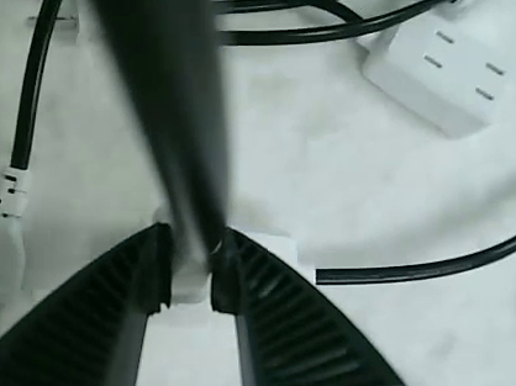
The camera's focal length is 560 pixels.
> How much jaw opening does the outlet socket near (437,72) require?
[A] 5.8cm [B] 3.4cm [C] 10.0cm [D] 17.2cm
[B] 3.4cm
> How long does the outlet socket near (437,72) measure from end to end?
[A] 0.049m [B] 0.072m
[A] 0.049m
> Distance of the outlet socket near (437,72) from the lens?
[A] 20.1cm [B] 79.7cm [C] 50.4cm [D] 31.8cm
[A] 20.1cm
